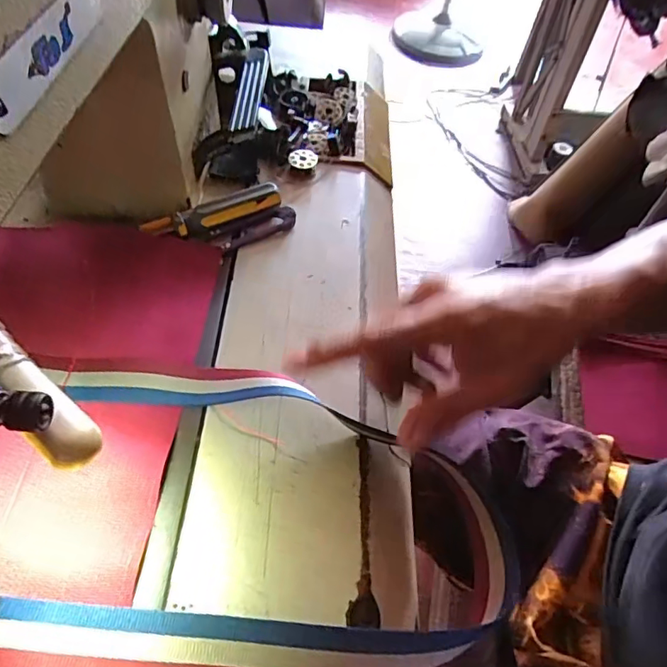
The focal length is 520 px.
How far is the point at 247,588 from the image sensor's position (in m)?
0.249

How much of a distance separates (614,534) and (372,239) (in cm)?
30.4

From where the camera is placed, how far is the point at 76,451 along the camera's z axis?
17.3 cm

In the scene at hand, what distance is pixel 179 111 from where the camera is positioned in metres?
0.359

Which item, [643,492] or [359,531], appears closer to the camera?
[359,531]

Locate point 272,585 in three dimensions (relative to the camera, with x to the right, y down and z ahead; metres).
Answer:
(-0.030, 0.121, 0.251)

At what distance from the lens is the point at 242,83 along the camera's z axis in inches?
17.35

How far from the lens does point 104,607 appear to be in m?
0.235

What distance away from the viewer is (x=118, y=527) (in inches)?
10.15

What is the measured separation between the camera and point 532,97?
6.251 feet

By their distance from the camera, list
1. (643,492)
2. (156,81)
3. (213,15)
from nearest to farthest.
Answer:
(156,81) → (213,15) → (643,492)

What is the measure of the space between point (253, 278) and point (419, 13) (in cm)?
258.1

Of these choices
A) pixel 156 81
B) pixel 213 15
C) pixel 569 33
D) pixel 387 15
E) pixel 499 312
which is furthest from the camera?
pixel 387 15

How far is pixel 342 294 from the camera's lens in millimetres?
369

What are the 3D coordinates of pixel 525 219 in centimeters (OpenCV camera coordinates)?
(57.0, -33.9, 155.2)

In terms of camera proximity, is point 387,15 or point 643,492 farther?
point 387,15

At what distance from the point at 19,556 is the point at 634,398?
0.709 metres

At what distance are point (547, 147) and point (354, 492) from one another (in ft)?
5.928

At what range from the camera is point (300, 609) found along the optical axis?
246 mm

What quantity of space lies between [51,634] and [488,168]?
74.79 inches

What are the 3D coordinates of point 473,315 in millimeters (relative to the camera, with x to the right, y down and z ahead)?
(70, -9, 261)

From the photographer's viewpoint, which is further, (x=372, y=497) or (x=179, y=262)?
(x=179, y=262)
